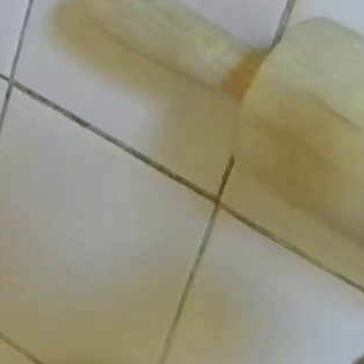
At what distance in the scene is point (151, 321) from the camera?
1.161 feet

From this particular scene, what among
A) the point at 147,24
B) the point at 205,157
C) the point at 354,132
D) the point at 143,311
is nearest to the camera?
the point at 354,132

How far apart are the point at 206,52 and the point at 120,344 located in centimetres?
14.5

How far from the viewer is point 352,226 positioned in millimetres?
236

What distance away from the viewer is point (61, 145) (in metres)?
0.369

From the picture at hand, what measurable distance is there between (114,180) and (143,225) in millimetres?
22

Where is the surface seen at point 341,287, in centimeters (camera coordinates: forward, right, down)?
(30.0, 5.8, 3.8)

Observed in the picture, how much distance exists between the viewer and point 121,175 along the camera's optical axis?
35.3 centimetres

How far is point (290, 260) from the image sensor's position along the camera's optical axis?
1.021 feet

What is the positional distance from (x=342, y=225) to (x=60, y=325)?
181 millimetres

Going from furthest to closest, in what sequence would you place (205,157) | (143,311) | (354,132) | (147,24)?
(143,311) → (205,157) → (147,24) → (354,132)

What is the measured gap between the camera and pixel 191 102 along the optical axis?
1.078 ft

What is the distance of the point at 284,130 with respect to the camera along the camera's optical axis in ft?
0.791

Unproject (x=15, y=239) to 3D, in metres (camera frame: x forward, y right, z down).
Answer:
(0.392, -0.072, 0.026)

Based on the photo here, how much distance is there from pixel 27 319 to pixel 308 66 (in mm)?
210

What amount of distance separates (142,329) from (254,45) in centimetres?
12.8

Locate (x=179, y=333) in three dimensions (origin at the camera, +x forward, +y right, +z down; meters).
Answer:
(0.346, -0.001, 0.062)

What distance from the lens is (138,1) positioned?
291 mm

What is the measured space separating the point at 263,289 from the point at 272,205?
34 mm

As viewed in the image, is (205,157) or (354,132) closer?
(354,132)

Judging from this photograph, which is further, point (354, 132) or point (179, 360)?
point (179, 360)

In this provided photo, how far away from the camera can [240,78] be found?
0.892ft
